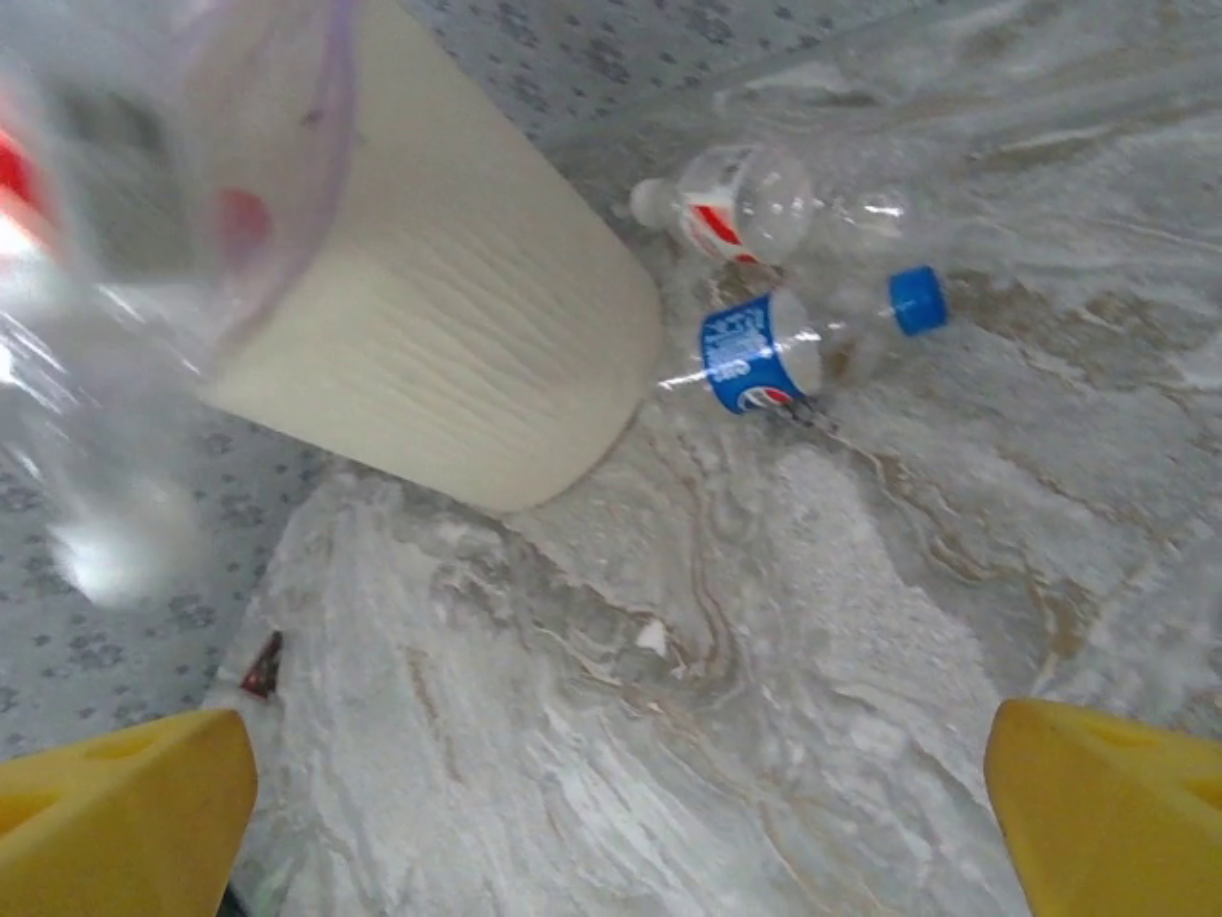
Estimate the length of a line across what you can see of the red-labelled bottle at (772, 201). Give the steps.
Physical span ≈ 6.8 cm
Endpoints: (772, 144), (772, 264)
Apparent span = 264 - 144 = 120 px
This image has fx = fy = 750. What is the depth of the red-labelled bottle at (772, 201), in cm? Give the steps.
Depth = focal length · physical span / apparent span = 750 · 6.8 / 120 = 42.5 cm
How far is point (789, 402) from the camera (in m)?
0.41
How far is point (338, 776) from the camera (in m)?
0.55
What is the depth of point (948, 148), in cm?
41.2
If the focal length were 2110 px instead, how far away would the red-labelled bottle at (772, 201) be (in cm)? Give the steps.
Depth = focal length · physical span / apparent span = 2110 · 6.8 / 120 = 119.6 cm
